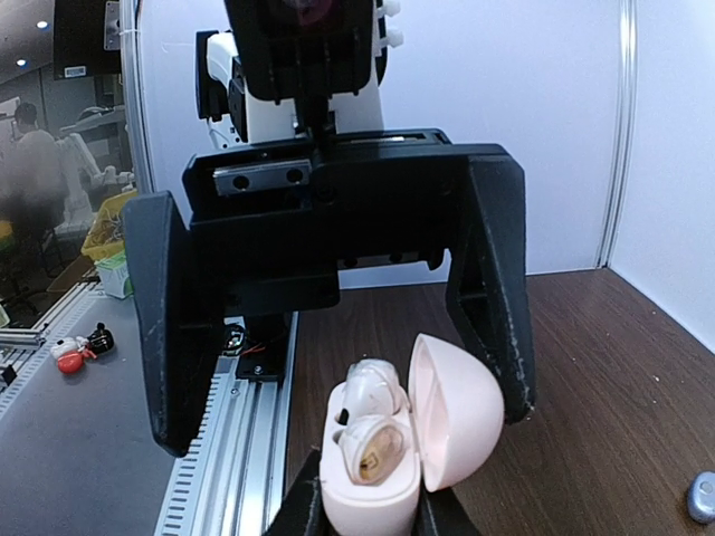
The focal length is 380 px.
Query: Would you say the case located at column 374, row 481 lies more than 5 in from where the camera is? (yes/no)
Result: No.
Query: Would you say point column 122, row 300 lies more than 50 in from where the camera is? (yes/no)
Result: No.
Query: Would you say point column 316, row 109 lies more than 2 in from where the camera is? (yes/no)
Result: Yes.
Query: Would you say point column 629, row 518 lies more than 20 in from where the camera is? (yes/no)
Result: No.
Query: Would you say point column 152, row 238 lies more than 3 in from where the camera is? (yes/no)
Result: Yes.
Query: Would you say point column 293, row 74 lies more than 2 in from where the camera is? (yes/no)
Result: Yes.
